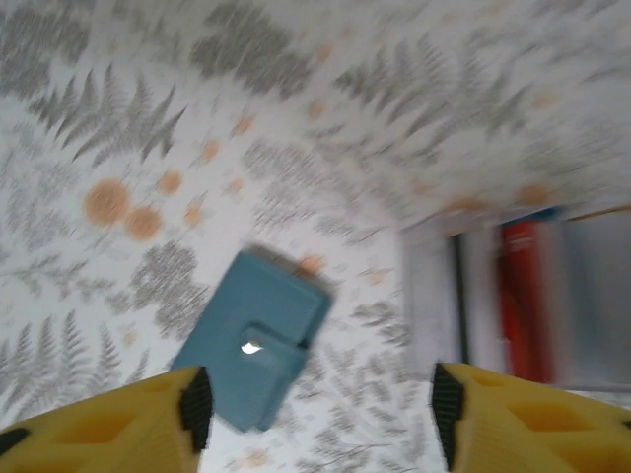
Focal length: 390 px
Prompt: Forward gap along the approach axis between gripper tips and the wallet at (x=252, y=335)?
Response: Estimated 138 millimeters.

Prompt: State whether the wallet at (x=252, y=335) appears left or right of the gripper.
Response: I'd say left.

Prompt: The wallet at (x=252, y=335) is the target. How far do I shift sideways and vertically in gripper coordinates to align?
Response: Go 44 millimeters to the left and 99 millimeters down.

